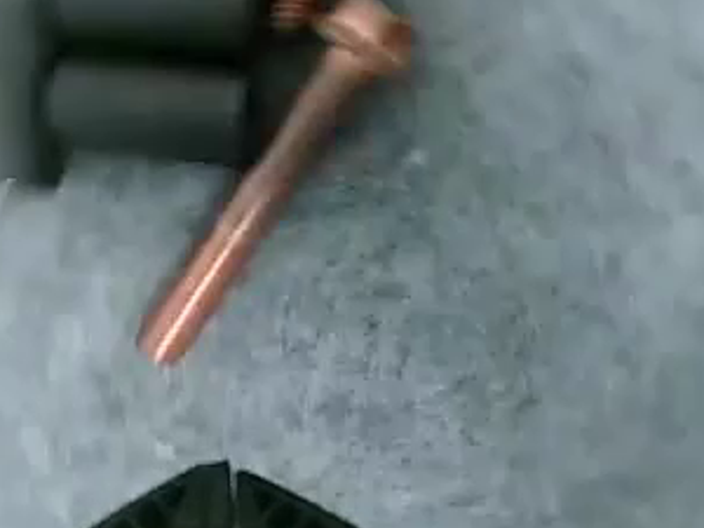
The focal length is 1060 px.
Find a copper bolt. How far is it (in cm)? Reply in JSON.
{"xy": [369, 38], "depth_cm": 17.2}
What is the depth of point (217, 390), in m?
0.202
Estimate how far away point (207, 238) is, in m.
0.189
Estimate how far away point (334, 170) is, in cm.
19.2
